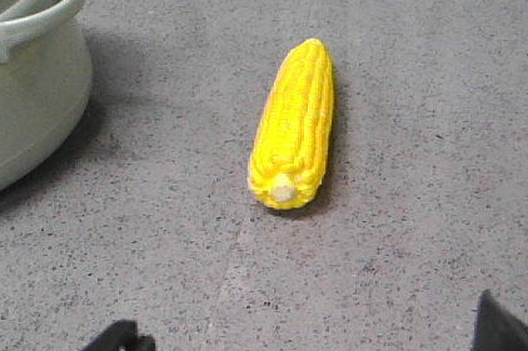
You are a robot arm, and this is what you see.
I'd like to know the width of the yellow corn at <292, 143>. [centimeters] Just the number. 4.5
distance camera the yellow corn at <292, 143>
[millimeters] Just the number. 375
